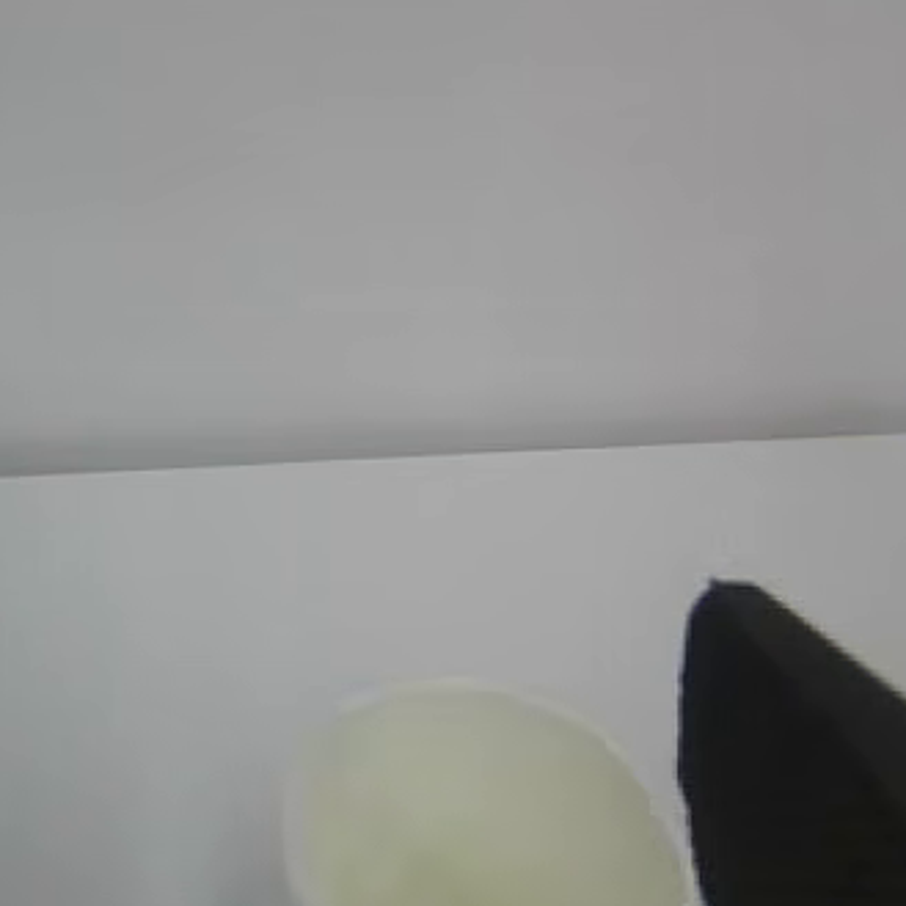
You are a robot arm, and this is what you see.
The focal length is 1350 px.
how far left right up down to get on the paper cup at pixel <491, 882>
0.048 m right and 0.194 m down.
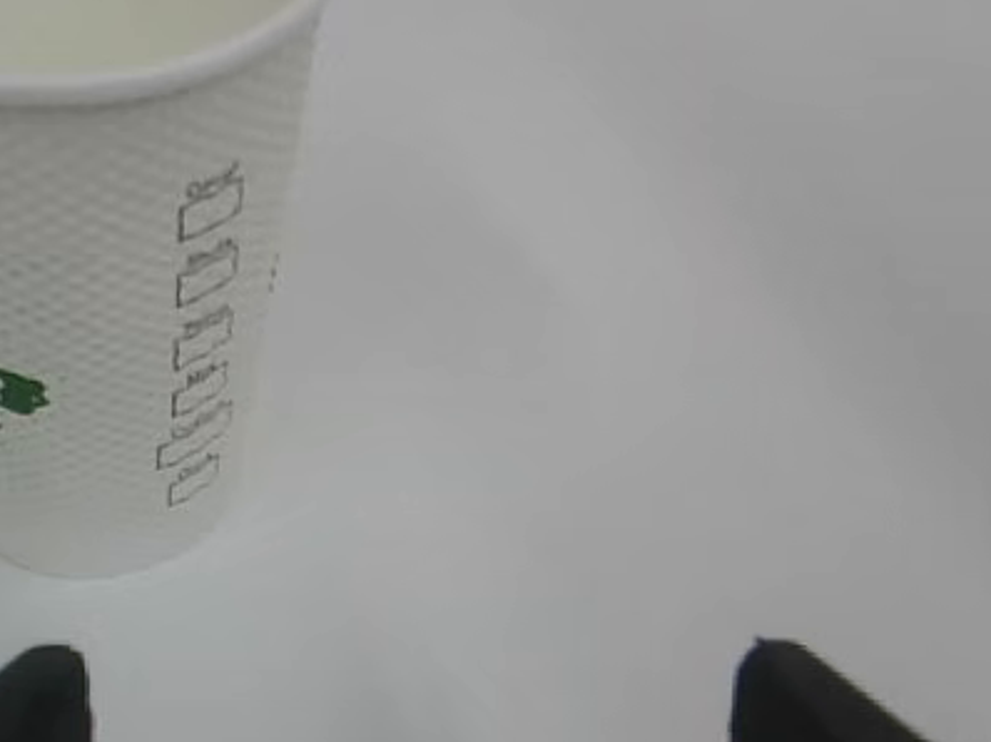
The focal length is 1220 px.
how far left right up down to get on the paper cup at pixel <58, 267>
0.049 m left and 0.030 m up.
